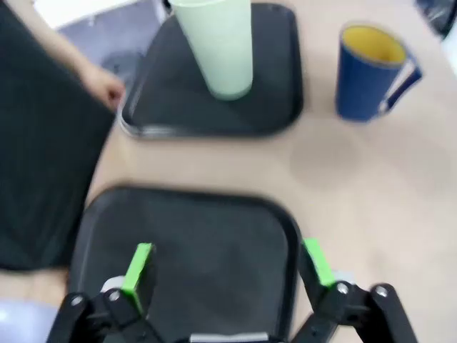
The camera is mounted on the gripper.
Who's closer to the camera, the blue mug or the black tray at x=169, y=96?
blue mug
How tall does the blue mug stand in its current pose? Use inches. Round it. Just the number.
5
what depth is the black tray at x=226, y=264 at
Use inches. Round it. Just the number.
10
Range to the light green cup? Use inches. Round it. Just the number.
10
